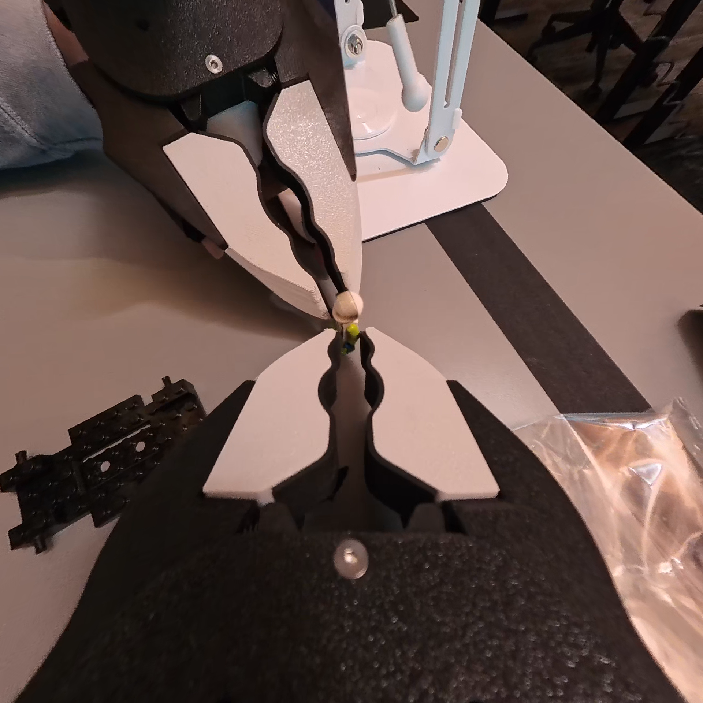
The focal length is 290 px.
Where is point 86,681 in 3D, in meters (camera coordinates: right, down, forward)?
(-0.034, 0.042, 0.038)

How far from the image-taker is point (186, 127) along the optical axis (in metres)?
0.120

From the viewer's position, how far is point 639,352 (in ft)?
0.556

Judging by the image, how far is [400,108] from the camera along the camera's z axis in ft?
0.787

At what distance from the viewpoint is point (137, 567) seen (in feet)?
0.170

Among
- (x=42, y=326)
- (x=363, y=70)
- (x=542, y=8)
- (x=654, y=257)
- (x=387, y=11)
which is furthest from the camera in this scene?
(x=542, y=8)

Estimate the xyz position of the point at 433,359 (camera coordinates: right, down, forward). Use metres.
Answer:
(0.046, 0.004, 0.164)

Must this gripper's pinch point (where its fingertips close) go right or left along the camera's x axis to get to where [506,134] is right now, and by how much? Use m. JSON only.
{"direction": "right", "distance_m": 0.129}

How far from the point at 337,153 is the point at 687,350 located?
223 mm

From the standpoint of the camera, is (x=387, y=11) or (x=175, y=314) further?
(x=387, y=11)

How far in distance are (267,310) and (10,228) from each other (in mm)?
179

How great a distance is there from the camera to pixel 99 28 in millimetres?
97

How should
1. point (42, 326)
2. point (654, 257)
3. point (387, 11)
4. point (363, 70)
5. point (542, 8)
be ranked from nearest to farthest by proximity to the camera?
point (42, 326), point (654, 257), point (363, 70), point (387, 11), point (542, 8)

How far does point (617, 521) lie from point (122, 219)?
32.3 centimetres

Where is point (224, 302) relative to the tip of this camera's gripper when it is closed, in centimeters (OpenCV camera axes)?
(-7.5, -2.1, 3.0)

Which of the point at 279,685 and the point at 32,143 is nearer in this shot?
the point at 279,685

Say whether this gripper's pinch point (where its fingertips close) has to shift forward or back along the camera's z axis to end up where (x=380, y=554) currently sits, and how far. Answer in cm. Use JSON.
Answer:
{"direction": "back", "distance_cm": 9.4}

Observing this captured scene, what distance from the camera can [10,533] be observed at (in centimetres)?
11.6

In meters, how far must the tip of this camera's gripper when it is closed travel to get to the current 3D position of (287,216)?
0.110

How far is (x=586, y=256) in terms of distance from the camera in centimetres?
19.6

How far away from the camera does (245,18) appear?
0.107m

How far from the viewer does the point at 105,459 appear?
5.39 inches

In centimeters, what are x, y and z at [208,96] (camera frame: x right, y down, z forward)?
(-5.6, -9.9, 11.4)

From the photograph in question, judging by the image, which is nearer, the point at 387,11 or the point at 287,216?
the point at 287,216

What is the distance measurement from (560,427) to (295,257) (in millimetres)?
155

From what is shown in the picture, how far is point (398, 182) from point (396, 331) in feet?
0.390

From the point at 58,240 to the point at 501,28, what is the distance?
2695mm
